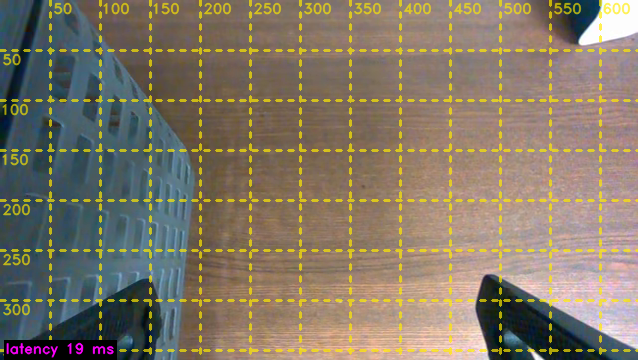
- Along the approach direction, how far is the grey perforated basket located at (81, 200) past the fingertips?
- The forward distance from the fingertips along the gripper's pointing direction to the grey perforated basket located at (81, 200) is 0.077 m.
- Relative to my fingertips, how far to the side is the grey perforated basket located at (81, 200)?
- Laterally, the grey perforated basket located at (81, 200) lies away from the gripper tips by 0.126 m to the left.
